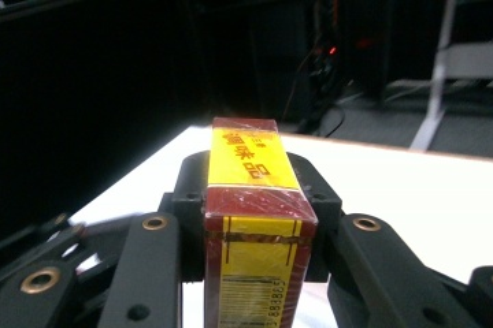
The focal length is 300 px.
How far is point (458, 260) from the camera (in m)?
0.275
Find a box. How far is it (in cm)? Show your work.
Pixel: (252, 226)
Endpoints: (204, 222), (317, 222)
Span in pixels = 317 − 204 = 113 px
Actual span ≈ 2.5 cm
Depth = focal length × actual span / span in pixels = 300 × 2.5 / 113 = 6.6 cm
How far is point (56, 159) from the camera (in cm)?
101.7
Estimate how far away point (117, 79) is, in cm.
117.3
